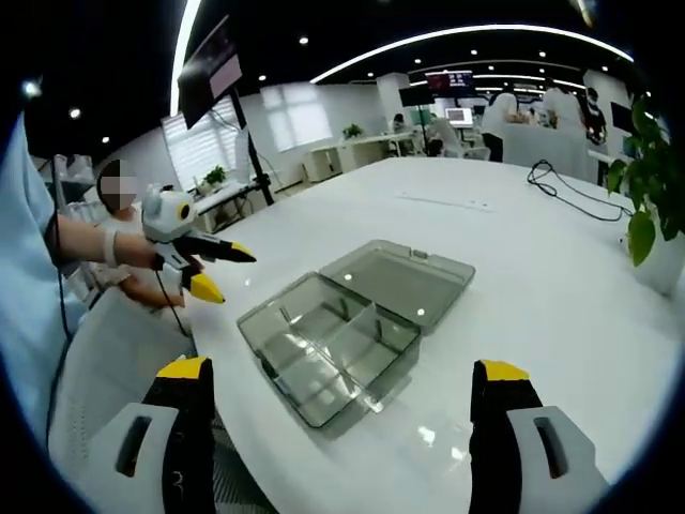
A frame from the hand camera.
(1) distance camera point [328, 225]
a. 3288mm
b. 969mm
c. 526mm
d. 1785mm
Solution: c. 526mm
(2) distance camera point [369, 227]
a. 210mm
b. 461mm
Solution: b. 461mm
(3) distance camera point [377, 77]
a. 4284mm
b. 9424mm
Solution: a. 4284mm
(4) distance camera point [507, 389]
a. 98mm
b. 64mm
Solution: b. 64mm
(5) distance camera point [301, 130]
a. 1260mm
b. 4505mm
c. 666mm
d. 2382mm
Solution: b. 4505mm
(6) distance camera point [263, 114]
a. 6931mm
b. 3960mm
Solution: b. 3960mm
